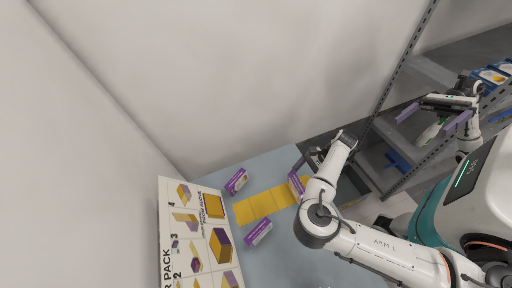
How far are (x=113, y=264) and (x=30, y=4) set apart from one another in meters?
0.62

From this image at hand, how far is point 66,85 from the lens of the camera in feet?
1.52

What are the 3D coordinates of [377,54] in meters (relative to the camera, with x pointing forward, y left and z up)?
(0.959, -0.609, 0.449)

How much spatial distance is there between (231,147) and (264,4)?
2.250 ft

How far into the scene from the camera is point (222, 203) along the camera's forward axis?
2.699 ft

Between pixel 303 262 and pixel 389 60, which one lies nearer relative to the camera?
pixel 303 262

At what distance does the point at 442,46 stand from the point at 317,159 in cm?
110.6

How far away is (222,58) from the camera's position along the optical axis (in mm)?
695

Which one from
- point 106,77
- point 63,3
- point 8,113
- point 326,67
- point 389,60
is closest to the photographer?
point 8,113

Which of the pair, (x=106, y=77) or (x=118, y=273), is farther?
(x=106, y=77)

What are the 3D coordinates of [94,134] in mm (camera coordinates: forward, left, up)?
(500, 423, 25)

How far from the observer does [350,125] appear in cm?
137.2

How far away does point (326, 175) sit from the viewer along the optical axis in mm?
471

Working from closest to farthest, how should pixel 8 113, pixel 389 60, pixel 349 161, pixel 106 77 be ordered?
pixel 8 113 → pixel 106 77 → pixel 389 60 → pixel 349 161

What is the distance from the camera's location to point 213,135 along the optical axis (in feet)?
3.17

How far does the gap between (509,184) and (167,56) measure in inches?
34.92

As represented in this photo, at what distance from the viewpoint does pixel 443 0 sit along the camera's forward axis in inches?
33.78

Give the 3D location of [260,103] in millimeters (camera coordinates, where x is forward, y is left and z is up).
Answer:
(921, -22, 195)

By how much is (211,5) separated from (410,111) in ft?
2.52

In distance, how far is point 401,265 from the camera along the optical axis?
341mm

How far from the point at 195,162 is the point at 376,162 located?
5.079 ft

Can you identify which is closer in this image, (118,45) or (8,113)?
(8,113)

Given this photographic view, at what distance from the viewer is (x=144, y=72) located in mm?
637
